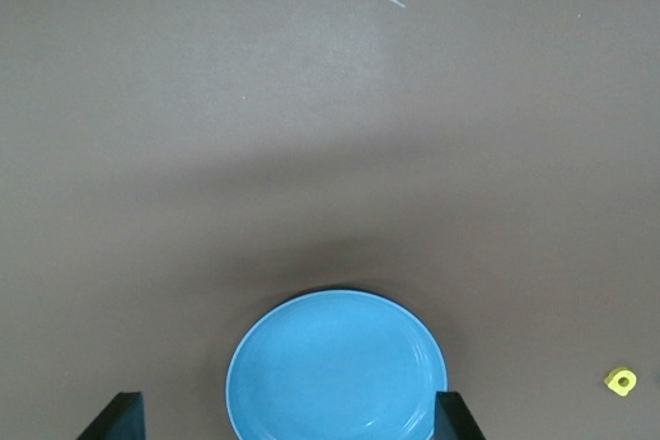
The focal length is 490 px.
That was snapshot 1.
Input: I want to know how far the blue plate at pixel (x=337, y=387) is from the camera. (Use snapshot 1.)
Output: 45.8 centimeters.
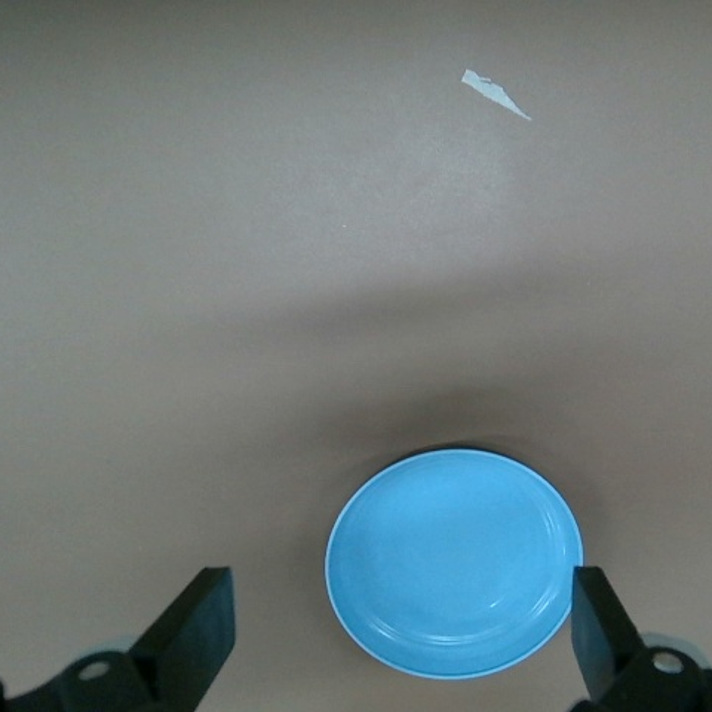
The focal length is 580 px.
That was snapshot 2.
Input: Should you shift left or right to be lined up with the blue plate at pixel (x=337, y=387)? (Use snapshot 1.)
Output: Right.
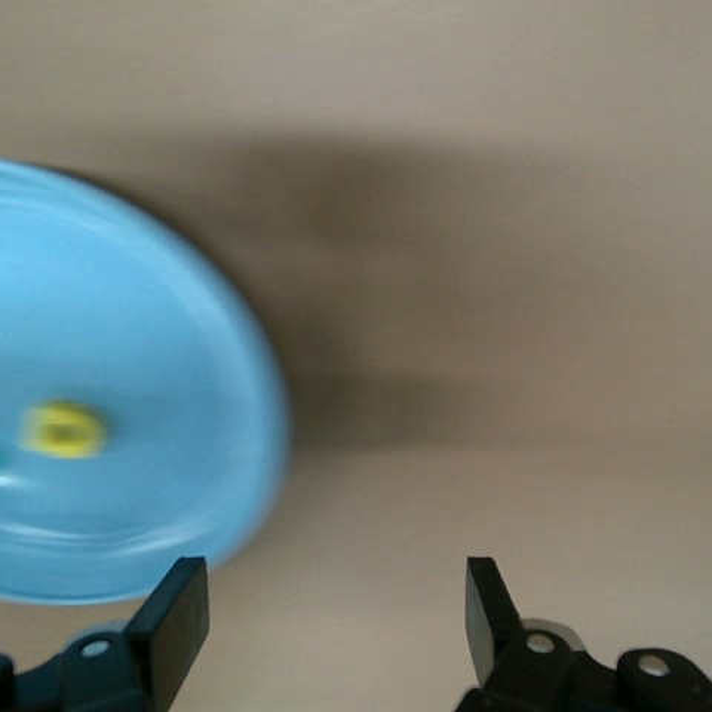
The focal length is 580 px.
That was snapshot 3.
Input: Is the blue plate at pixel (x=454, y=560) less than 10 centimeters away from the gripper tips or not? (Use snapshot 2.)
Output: No.
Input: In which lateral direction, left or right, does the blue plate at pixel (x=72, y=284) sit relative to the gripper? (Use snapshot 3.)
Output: Left.
